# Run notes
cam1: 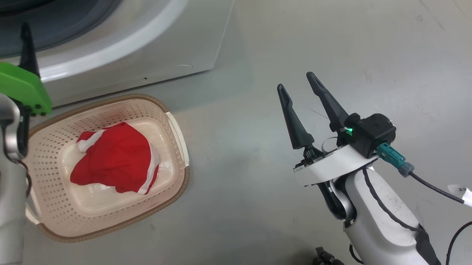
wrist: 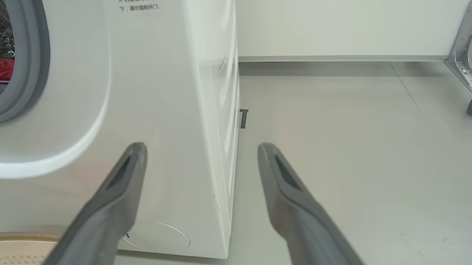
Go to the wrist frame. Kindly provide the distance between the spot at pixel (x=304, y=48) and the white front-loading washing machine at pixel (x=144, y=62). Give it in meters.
0.682 metres
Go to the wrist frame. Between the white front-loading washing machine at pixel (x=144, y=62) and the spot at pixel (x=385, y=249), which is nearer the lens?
The white front-loading washing machine at pixel (x=144, y=62)
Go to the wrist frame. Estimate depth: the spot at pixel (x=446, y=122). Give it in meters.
0.726 metres
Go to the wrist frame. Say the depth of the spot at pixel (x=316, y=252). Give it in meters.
0.069 metres
